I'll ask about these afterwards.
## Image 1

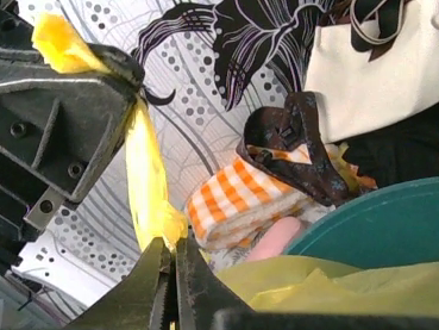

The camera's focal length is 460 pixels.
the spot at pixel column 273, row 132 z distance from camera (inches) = 33
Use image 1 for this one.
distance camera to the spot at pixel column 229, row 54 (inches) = 32
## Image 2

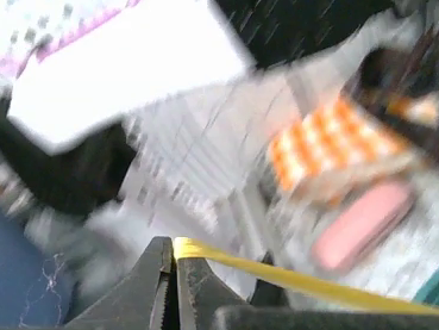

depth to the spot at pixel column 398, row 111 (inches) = 27
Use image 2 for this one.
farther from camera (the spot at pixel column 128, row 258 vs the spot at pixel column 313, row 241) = spot at pixel column 128, row 258
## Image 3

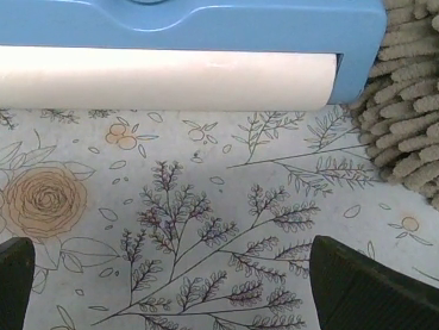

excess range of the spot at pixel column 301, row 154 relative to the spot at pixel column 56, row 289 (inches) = 2
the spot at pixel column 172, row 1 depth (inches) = 8
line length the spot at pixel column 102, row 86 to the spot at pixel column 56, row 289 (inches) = 4
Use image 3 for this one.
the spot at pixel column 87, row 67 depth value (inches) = 8
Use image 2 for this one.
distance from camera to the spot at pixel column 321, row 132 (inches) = 29
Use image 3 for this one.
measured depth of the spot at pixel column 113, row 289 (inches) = 8
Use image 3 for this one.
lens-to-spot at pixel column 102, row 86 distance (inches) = 8
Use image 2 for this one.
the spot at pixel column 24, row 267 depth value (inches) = 30
